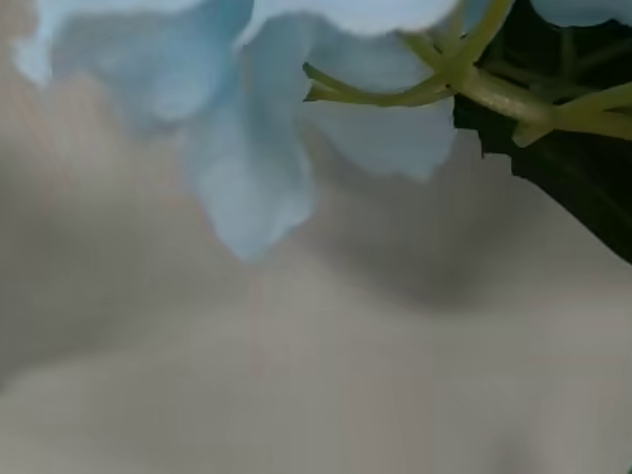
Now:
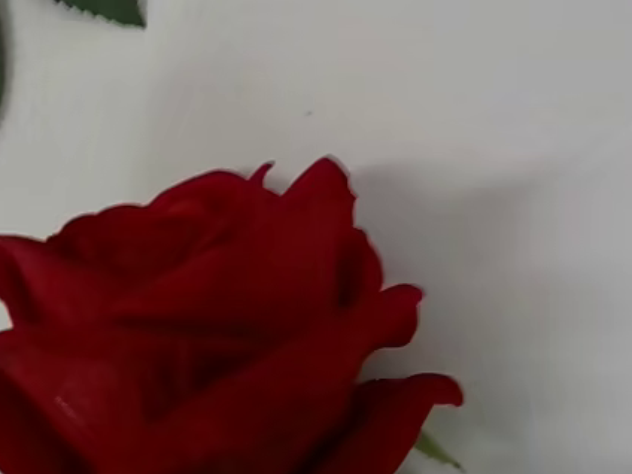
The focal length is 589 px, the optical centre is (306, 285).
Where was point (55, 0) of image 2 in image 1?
out of view
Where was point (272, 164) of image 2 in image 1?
out of view
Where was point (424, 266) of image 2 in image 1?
out of view
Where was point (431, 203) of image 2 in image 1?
out of view
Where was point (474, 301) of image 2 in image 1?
out of view
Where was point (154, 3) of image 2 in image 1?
out of view
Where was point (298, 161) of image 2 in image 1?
out of view
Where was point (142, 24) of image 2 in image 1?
out of view
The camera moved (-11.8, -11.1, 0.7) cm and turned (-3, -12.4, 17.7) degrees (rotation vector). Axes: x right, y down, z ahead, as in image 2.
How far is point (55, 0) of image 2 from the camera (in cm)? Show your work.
Match in image 1: out of view, so can't triangulate
Estimated depth: about 13.1 cm
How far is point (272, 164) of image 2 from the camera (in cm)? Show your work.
Match in image 1: out of view, so can't triangulate
Estimated depth: about 12.3 cm
